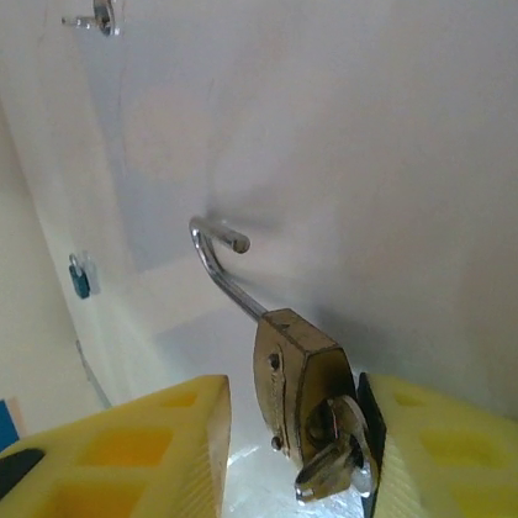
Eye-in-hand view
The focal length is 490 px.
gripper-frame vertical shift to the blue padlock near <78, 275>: Down by 165 millimeters.
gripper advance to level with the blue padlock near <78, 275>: 299 millimeters.
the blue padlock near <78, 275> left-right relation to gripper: Left.
